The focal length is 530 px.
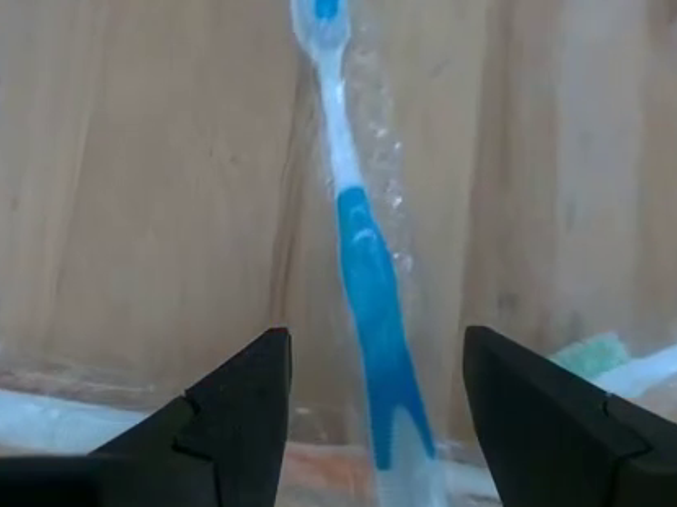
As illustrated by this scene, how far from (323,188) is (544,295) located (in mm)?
62

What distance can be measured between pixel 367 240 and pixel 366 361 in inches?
1.13

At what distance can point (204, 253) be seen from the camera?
0.122 m

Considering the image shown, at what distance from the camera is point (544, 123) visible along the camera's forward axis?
138mm

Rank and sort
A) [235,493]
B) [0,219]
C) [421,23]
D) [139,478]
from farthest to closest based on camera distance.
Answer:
1. [421,23]
2. [0,219]
3. [235,493]
4. [139,478]

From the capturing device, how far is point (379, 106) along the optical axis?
5.18 inches

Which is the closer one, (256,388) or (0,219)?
(256,388)

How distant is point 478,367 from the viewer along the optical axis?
97mm

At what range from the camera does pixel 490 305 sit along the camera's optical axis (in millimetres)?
132

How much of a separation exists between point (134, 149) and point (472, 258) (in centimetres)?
8.5

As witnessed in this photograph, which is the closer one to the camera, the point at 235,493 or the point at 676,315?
the point at 235,493

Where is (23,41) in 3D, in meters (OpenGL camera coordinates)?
(-0.073, 0.049, -0.120)

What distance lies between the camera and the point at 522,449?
0.265ft

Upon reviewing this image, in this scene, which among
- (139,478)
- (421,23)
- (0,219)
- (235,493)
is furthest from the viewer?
(421,23)

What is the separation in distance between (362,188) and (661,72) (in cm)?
9.1

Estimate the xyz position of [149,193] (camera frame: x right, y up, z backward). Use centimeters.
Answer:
(-4.4, 1.4, -12.1)

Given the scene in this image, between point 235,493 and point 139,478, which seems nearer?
point 139,478

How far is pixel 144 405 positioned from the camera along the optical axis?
0.383 ft

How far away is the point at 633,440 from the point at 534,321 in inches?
2.86

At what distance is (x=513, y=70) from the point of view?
13.8cm

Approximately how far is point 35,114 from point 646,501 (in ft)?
0.435

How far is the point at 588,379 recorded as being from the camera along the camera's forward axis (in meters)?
0.126

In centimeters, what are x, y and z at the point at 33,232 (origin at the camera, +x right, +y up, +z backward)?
(-6.8, 0.5, -11.6)
